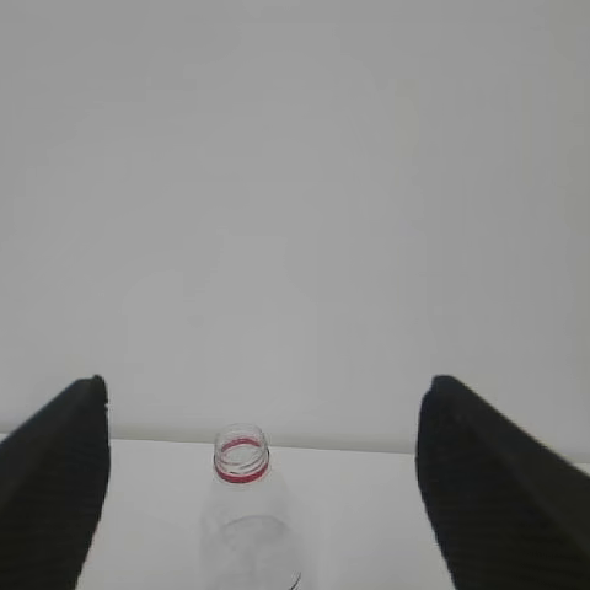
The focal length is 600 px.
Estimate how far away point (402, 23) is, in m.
0.424
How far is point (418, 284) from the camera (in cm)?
52.8
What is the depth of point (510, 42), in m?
0.422
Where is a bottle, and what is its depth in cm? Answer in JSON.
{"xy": [243, 518], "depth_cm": 34.2}
